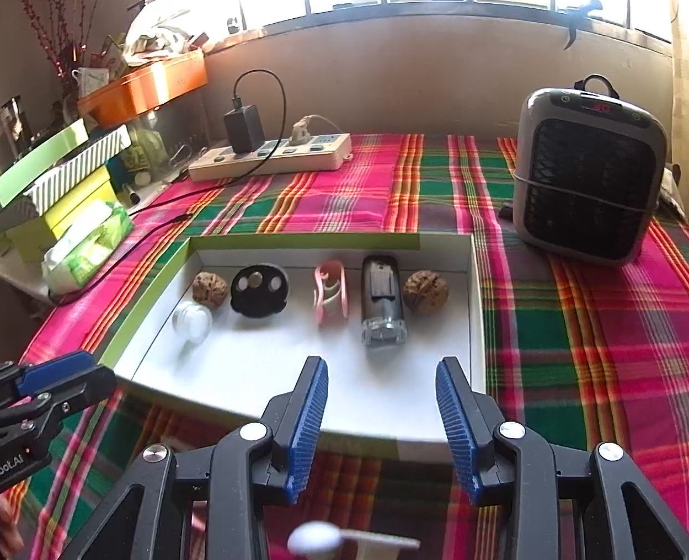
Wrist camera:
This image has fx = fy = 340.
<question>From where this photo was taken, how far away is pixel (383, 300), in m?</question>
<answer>Depth: 0.209 m.</answer>
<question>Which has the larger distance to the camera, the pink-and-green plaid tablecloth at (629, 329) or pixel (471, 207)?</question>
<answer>The more distant is pixel (471, 207).</answer>
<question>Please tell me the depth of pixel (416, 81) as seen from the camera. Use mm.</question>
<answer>That's 492 mm.</answer>
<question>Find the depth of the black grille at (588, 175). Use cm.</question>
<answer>I'd estimate 18.4 cm.</answer>
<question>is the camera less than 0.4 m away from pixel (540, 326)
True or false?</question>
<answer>true</answer>
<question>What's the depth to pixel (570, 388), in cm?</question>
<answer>Depth: 16.1 cm.</answer>
